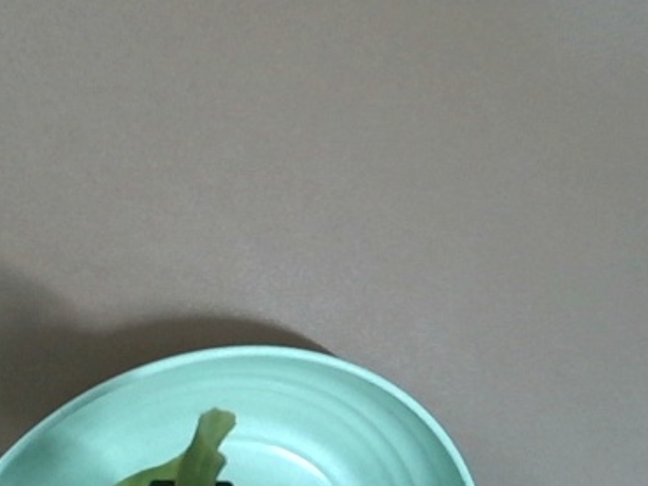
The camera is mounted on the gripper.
which is nearer, the surface at (199, 106) or the surface at (125, 379) The surface at (125, 379).
how far is the surface at (58, 421) from the surface at (125, 379) in real life 23 millimeters.
How far is the surface at (432, 309) to the surface at (199, 106)? 115 millimeters.
Need depth of the surface at (362, 407) from the camera. 230 millimeters.
I need to know which is nearer the camera, the surface at (554, 232) or the surface at (58, 421). The surface at (58, 421).
For this image, determine the depth of the surface at (468, 274). 269 millimeters.
